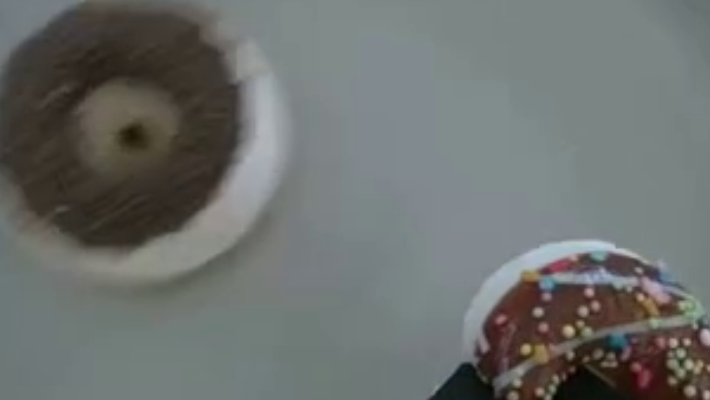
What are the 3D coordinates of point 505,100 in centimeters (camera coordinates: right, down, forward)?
(3.3, -2.1, 16.6)

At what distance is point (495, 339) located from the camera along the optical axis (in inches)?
3.84

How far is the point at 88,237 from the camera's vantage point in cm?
13.2

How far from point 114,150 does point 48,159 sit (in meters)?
0.011

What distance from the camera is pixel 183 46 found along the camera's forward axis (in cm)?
14.2

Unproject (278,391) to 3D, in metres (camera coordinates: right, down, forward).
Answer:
(-0.014, 0.037, 0.145)

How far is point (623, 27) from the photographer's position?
169 millimetres

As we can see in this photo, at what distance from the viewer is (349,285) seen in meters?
0.153

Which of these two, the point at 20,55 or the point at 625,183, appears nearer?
the point at 20,55

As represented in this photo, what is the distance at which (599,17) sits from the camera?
0.555 feet

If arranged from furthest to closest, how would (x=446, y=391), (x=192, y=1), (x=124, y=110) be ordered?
(x=192, y=1), (x=124, y=110), (x=446, y=391)

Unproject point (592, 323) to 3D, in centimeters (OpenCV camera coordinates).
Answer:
(3.1, 1.6, 9.5)

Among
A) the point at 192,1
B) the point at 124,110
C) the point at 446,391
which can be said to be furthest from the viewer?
the point at 192,1

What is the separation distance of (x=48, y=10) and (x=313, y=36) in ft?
0.162

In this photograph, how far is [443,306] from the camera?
0.505 ft

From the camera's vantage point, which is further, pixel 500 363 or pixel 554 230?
pixel 554 230

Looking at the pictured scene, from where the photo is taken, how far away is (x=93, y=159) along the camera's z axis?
0.135m

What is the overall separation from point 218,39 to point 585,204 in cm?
8.2

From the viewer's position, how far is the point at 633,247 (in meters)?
0.161

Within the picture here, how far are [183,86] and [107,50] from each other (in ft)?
0.045

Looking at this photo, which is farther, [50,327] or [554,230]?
[554,230]

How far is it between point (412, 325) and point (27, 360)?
0.230 ft
